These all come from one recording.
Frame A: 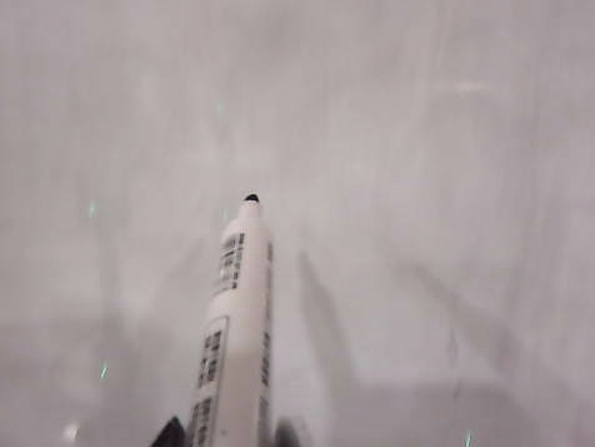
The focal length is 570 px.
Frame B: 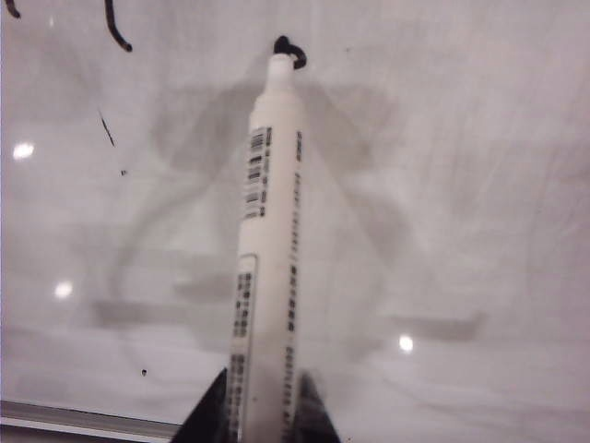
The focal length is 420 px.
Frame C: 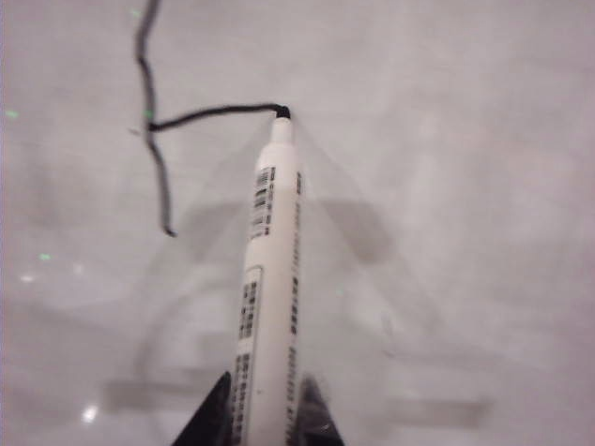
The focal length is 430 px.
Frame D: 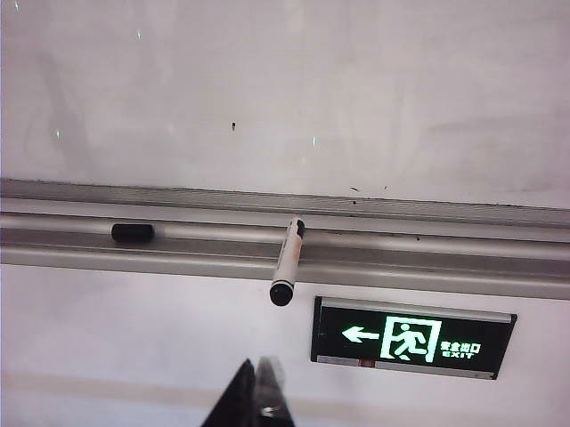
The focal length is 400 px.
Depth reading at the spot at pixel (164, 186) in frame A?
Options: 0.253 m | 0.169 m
0.253 m
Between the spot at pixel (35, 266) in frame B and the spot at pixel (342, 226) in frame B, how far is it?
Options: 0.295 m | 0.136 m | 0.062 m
0.136 m
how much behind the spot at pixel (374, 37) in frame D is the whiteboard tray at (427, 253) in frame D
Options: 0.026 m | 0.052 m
0.052 m
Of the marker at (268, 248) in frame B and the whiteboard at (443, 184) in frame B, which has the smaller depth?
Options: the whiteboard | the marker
the marker
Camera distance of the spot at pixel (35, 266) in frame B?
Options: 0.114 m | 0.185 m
0.185 m
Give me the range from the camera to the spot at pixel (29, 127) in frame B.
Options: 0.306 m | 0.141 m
0.141 m
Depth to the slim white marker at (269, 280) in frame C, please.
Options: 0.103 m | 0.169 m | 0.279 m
0.103 m
